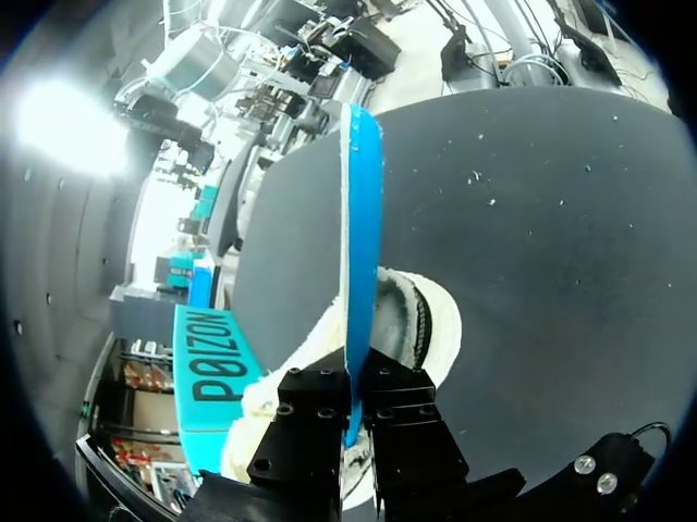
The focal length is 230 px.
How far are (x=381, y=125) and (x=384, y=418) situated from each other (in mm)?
273

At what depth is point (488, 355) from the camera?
4.57 inches

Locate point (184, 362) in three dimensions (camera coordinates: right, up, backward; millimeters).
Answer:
(-267, -148, -263)

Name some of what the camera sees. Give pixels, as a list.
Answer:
- blue insole (362, 218)

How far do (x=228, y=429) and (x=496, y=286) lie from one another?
30.3 cm

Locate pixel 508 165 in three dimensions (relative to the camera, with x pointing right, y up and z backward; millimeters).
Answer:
(105, 71, -122)

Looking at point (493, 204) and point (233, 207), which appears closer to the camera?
point (493, 204)

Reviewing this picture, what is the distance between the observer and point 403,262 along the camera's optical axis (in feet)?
0.582

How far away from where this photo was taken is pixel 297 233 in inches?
12.55

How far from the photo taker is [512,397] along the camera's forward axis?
0.317ft

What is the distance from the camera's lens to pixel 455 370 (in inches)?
5.09

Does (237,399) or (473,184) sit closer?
(473,184)

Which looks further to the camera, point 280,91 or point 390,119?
point 280,91

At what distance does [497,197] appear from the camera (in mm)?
128

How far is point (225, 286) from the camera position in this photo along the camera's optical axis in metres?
1.269

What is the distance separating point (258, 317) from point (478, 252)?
367 millimetres

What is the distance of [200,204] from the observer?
214.6 cm

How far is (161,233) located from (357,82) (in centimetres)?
458.4
